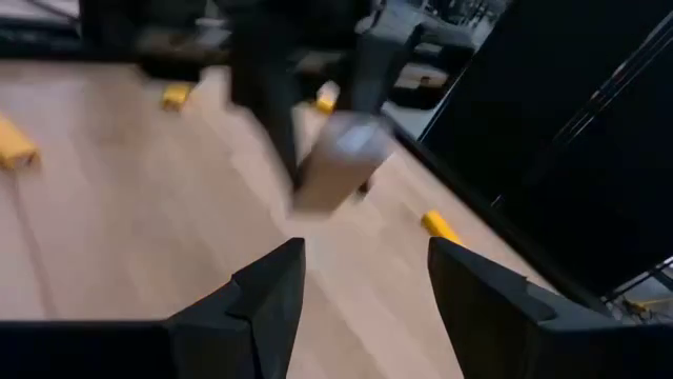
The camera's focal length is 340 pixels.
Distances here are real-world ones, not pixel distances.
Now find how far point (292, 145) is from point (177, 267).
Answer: 19.7 cm
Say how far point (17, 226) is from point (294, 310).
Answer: 28.5 cm
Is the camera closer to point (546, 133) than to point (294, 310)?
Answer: no
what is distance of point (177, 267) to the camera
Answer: 28.0 cm
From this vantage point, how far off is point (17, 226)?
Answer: 25.5 cm
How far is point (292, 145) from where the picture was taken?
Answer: 14.3 cm
